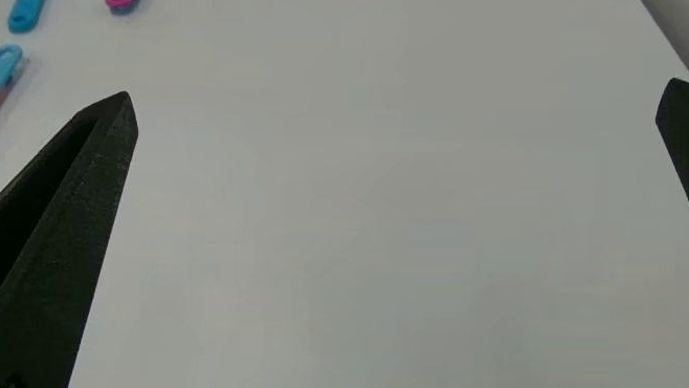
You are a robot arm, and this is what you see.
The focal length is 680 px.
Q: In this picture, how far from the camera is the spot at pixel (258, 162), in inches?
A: Roughly 15.2 in.
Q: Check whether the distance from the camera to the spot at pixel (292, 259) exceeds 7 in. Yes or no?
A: Yes.
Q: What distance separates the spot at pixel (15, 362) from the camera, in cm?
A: Roughly 8.4 cm.
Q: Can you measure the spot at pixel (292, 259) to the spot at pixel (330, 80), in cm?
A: Roughly 15.4 cm.
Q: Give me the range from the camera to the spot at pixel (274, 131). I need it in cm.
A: Roughly 40.5 cm.
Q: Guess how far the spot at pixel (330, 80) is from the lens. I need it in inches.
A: Roughly 17.5 in.
